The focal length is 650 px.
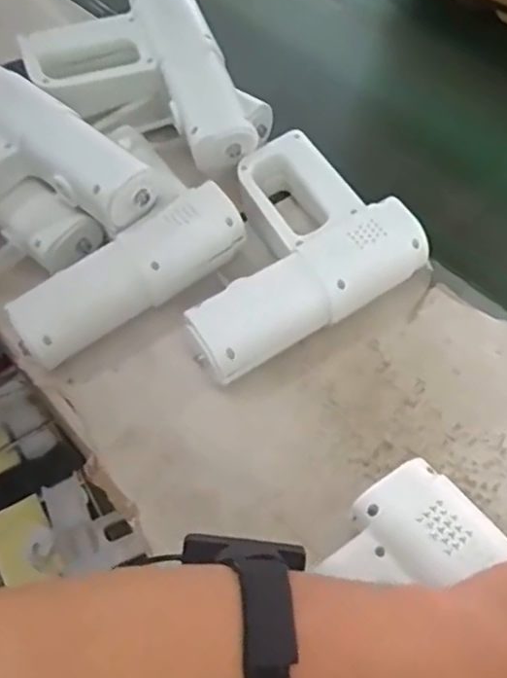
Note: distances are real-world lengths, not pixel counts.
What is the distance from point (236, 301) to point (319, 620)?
26.8 centimetres

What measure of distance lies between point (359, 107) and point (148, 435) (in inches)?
18.12

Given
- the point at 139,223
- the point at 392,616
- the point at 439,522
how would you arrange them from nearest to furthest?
the point at 392,616 → the point at 439,522 → the point at 139,223

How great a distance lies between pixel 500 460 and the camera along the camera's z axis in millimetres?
488

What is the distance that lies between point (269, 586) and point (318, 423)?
0.692ft

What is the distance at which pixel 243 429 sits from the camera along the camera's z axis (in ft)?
1.685

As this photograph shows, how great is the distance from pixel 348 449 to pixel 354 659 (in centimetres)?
20.2

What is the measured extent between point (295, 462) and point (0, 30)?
832mm

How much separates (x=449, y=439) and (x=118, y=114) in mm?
475

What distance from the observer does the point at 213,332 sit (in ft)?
1.656

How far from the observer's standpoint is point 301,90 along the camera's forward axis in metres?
0.723

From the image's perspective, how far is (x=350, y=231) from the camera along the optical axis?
0.542m

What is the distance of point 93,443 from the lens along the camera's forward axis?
20.14 inches

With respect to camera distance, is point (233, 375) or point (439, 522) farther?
point (233, 375)

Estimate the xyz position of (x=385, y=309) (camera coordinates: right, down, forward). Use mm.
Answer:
(114, -25, 562)

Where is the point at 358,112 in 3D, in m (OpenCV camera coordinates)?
(0.121, -0.260, 0.737)

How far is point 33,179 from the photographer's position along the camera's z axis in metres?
0.615

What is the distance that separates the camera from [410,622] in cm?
32.6

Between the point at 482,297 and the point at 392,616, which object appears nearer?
the point at 392,616

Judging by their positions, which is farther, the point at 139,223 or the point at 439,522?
the point at 139,223

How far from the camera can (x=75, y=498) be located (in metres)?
1.188

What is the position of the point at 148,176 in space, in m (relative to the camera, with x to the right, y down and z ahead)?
(-0.095, -0.146, 0.580)

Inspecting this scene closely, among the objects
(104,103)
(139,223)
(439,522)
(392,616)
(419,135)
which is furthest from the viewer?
(419,135)
